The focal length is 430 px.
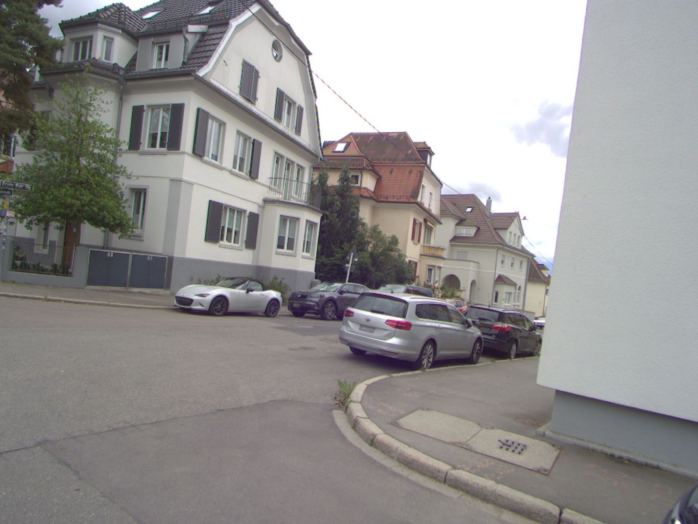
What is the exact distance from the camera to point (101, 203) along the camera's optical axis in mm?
13905

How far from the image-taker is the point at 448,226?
53.7 metres

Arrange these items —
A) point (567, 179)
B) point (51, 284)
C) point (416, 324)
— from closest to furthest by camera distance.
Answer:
point (567, 179) → point (416, 324) → point (51, 284)

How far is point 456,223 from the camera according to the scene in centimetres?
5486

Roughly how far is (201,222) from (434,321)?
40.9 feet

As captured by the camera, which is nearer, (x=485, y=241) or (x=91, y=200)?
(x=91, y=200)

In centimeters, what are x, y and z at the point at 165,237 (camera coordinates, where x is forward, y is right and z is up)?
(1703, -722, 92)

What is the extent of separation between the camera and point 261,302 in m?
14.4

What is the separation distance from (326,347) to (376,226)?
1005 inches

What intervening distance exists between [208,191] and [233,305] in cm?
678

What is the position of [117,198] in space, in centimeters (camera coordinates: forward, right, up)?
(1545, -827, 216)

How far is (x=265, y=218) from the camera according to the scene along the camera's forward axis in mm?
21994

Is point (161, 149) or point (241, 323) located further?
point (161, 149)

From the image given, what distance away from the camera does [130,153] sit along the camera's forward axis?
18.0m

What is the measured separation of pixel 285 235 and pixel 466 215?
39742mm

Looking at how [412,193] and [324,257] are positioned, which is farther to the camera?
[412,193]

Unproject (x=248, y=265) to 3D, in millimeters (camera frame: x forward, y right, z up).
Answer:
(21136, -4889, -179)

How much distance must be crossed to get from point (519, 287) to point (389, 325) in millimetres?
55025

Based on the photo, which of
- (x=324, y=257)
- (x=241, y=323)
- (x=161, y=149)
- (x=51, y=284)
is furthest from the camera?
(x=324, y=257)

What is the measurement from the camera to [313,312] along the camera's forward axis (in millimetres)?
16231

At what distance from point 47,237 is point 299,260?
36.7 feet

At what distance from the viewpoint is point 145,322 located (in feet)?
32.1

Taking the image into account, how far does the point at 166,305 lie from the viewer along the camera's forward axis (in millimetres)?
14114
